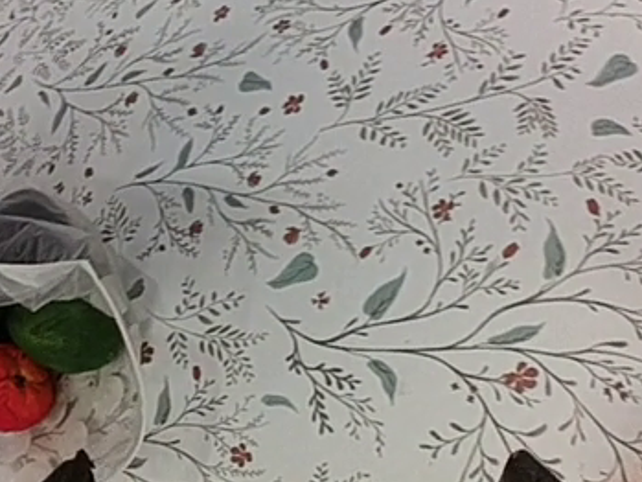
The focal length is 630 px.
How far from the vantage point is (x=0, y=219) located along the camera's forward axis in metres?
0.424

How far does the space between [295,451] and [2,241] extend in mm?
257

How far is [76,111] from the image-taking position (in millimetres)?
553

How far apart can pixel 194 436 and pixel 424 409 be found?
14.3 cm

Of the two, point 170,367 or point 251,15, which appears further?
point 251,15

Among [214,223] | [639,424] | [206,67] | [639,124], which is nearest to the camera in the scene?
[639,424]

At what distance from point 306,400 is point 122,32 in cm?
41.3

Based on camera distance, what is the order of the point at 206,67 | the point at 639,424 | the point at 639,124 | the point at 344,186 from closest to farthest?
the point at 639,424
the point at 639,124
the point at 344,186
the point at 206,67

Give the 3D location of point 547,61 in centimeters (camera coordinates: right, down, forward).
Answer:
(13.9, -10.6, 35.5)

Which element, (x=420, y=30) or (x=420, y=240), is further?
(x=420, y=30)

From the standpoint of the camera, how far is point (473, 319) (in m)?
0.321

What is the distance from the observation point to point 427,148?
37.1cm

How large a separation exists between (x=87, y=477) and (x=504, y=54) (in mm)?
352

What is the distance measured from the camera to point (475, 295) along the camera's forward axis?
0.325 meters

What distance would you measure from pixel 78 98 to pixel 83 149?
0.234 ft

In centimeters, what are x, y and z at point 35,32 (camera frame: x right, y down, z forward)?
(-33.9, -24.3, 66.1)

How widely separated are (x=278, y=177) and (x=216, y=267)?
7.2cm

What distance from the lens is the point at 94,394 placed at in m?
0.412

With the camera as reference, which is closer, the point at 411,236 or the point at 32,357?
the point at 411,236

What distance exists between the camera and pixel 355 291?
14.05 inches

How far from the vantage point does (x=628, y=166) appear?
1.017 feet

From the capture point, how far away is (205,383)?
377mm

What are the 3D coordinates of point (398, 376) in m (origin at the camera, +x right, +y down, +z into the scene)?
(0.041, 0.072, 0.327)
